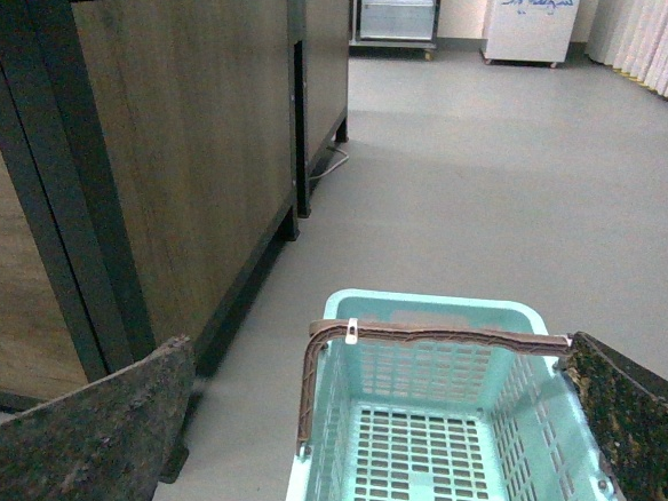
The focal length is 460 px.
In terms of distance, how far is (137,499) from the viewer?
0.08 metres

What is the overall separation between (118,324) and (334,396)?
262 millimetres

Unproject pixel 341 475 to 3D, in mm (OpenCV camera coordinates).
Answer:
(10, 289, 584)

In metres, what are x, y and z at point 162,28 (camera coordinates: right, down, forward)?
(-0.180, -0.234, 0.476)

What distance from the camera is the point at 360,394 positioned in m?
0.70

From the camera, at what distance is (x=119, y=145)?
427 mm

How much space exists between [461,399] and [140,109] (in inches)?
23.05

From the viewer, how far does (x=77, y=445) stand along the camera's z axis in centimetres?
6.8

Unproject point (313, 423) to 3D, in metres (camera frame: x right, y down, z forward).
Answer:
(-0.019, 0.165, 0.433)

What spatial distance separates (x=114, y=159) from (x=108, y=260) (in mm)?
95

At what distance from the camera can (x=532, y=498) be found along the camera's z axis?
51.8 centimetres

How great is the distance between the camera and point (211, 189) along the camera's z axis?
0.63 metres

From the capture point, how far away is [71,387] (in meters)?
0.55

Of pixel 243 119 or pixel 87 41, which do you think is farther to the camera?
pixel 243 119

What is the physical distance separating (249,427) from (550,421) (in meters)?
0.40

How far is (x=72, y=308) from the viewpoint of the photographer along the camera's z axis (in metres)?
0.47

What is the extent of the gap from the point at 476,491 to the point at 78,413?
25.24 inches

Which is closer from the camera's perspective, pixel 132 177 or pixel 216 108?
pixel 132 177

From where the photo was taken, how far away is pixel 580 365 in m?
0.10

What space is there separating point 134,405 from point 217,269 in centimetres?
63.0
